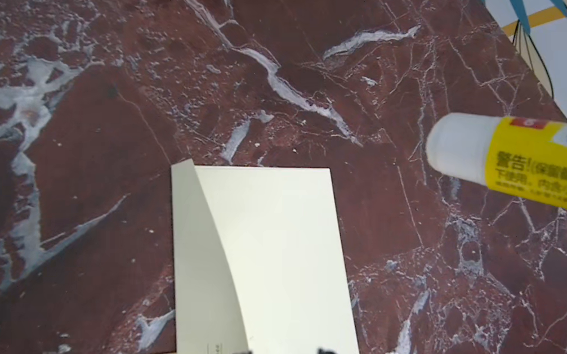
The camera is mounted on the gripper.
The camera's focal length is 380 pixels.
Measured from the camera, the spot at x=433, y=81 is 353mm away.
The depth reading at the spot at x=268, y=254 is 238mm.
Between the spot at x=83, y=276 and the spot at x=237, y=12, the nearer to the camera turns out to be the spot at x=83, y=276.
